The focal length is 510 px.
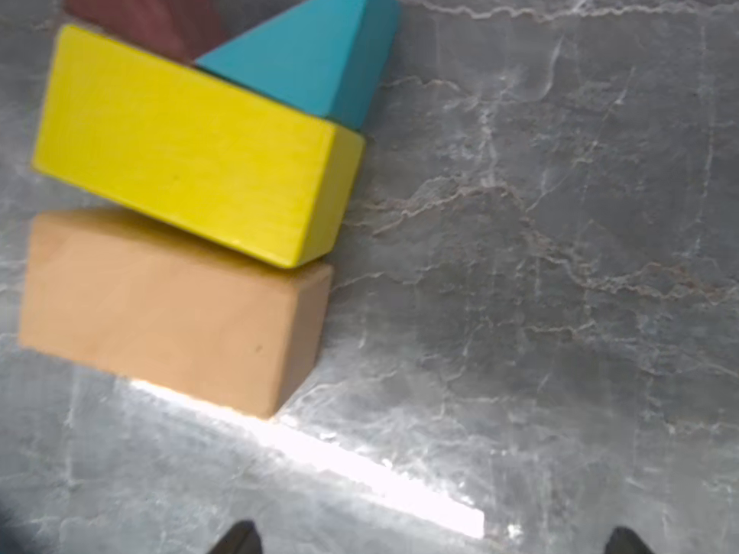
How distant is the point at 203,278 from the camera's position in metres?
0.113

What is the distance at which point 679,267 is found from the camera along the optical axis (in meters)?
0.121

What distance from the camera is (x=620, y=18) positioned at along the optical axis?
0.379 ft

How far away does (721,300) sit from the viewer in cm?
12.0

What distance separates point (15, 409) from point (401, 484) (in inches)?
4.49

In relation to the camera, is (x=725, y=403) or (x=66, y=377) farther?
(x=66, y=377)

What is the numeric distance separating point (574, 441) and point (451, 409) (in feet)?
0.109

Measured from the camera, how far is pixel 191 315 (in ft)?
0.376

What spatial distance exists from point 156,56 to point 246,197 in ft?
0.104

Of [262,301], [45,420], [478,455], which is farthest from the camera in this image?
[45,420]

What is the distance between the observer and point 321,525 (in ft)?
0.491

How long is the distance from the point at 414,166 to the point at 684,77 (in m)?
0.067

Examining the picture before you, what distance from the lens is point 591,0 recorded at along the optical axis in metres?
0.116

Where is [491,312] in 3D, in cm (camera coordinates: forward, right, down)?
(13.2, 3.2, 0.9)

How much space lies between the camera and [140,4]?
10.7 cm

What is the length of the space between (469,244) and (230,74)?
0.216ft

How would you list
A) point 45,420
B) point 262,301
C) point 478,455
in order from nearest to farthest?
point 262,301 < point 478,455 < point 45,420

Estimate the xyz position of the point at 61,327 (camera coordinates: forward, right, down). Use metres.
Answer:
(0.121, -0.067, 0.010)

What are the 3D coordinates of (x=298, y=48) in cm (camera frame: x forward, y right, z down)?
(10.2, -1.3, -4.2)

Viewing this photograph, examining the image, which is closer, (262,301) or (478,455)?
(262,301)

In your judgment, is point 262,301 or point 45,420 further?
point 45,420

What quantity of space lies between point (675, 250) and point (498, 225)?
1.74 inches

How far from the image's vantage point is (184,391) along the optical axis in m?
0.118
